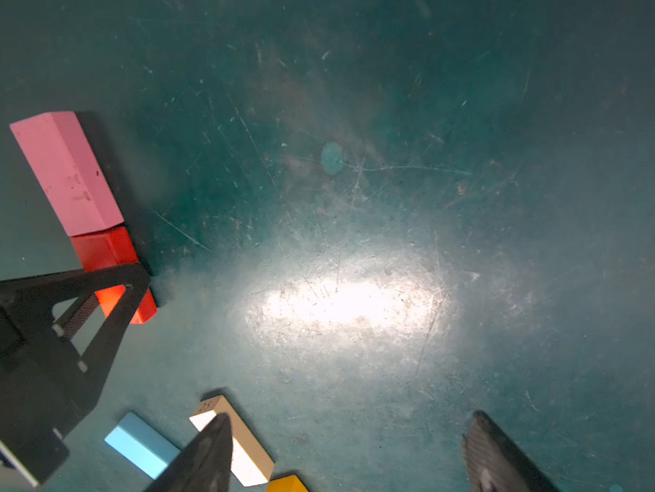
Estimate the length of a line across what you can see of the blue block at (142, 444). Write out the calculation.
Real size ≈ 3.1 cm
Opposite edges: (130, 460), (154, 430)
Size in pixels = √((154 - 130)² + (460 - 430)²) = 38 px
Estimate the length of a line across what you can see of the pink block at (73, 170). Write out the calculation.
Real size ≈ 3.2 cm
Opposite edges: (41, 185), (95, 160)
Size in pixels = √((95 - 41)² + (185 - 160)²) = 60 px
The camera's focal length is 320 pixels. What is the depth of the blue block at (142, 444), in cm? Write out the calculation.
Distance from the camera = focal length · real size / size in pixels = 320 · 3.1 / 38 = 26.1 cm
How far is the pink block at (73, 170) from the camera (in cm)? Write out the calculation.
Distance from the camera = focal length · real size / size in pixels = 320 · 3.2 / 60 = 17.1 cm
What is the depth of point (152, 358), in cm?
24.2
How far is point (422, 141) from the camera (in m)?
0.155
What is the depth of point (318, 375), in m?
0.221
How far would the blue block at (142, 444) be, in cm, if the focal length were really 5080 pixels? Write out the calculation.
Distance from the camera = focal length · real size / size in pixels = 5080 · 3.1 / 38 = 414.4 cm
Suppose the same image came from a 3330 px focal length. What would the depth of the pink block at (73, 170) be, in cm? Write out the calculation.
Distance from the camera = focal length · real size / size in pixels = 3330 · 3.2 / 60 = 177.6 cm
